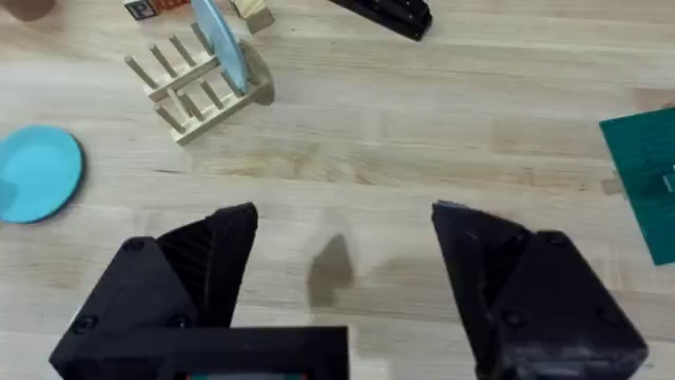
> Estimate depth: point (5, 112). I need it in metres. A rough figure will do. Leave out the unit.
0.47
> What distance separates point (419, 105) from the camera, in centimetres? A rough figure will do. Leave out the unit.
45
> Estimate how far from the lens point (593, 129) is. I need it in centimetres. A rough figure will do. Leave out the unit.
43
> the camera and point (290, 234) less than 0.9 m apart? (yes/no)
yes
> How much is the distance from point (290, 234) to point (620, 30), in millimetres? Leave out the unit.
460
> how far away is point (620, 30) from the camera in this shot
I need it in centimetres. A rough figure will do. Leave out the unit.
46
